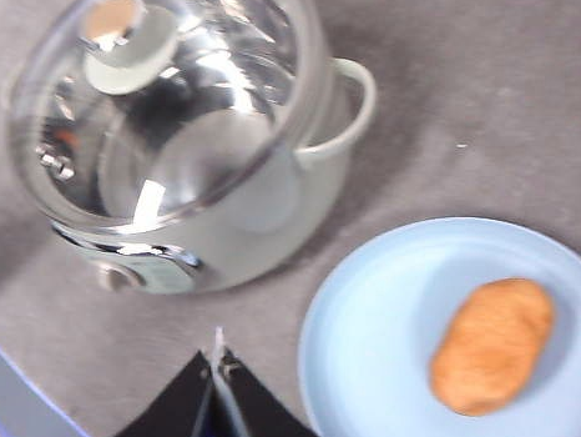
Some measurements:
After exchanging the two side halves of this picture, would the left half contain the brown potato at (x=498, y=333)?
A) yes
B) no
A) yes
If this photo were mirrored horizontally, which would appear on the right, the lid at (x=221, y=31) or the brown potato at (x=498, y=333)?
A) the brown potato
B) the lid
B) the lid
